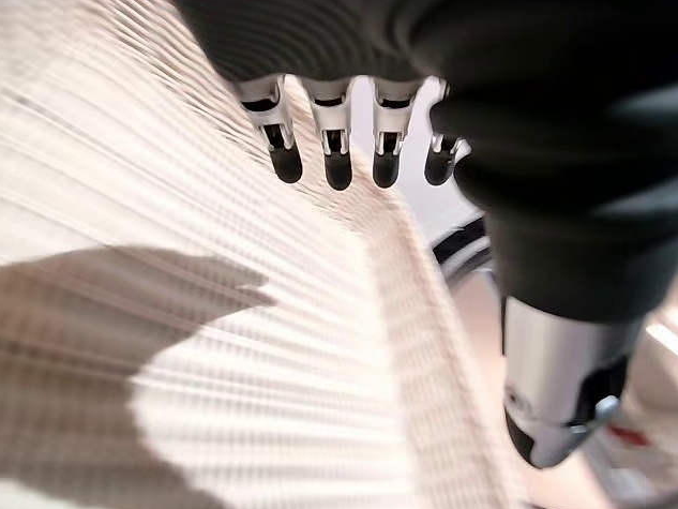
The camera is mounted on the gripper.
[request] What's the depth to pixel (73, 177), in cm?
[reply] 16.1 cm
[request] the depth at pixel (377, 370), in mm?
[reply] 252 mm
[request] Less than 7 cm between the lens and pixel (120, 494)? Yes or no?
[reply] no
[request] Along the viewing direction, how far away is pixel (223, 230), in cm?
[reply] 21.5 cm
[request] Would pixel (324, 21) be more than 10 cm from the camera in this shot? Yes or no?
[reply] no
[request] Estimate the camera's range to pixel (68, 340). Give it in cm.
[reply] 12.8 cm
